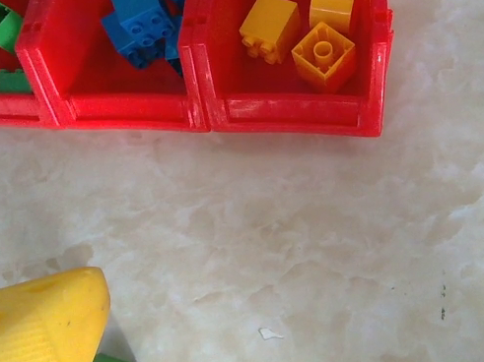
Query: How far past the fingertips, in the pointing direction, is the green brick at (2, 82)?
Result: 23.8 cm
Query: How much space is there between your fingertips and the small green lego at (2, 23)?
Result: 35.7 cm
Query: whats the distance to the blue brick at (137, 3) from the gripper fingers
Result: 25.5 cm
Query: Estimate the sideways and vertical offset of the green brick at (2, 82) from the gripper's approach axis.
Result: 24.2 cm left / 2.1 cm down
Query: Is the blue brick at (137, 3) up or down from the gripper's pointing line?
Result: up
